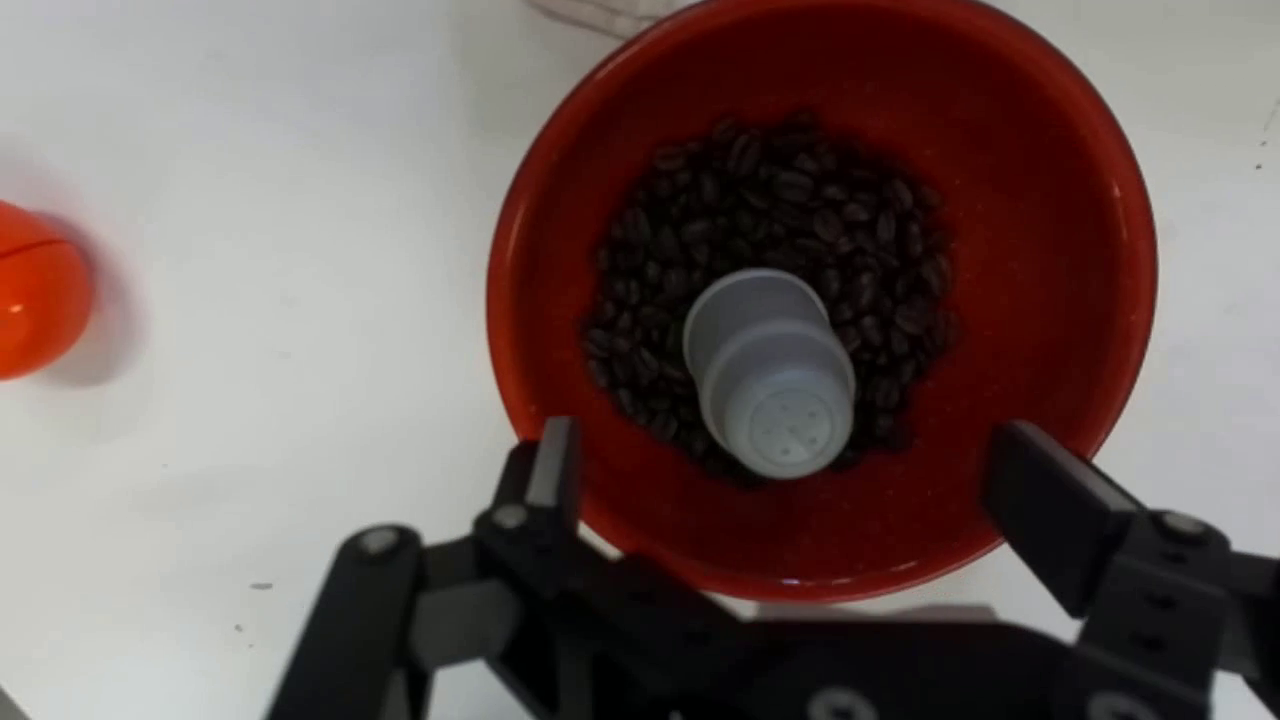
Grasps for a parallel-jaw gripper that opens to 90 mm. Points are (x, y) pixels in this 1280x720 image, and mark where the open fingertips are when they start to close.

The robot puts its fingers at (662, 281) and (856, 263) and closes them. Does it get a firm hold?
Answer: No

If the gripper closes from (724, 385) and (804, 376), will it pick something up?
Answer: No

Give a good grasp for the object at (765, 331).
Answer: [[655, 380], [871, 342]]

